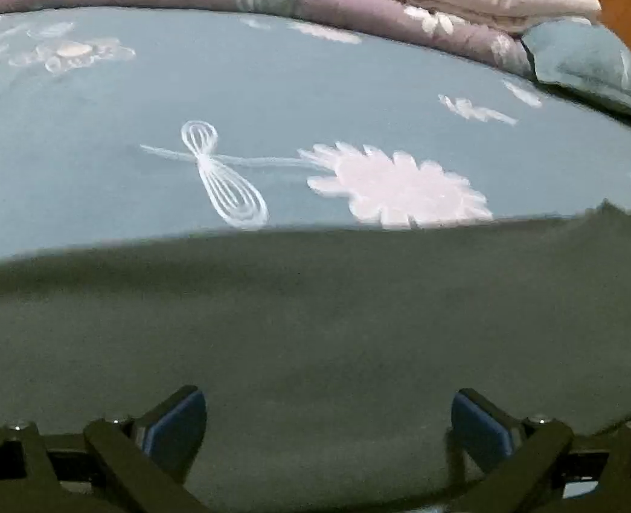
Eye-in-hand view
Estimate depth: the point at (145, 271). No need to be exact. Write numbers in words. nineteen centimetres
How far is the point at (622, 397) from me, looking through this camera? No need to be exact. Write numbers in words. eighteen centimetres
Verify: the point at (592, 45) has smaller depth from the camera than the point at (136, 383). no
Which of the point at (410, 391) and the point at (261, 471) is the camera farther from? the point at (410, 391)
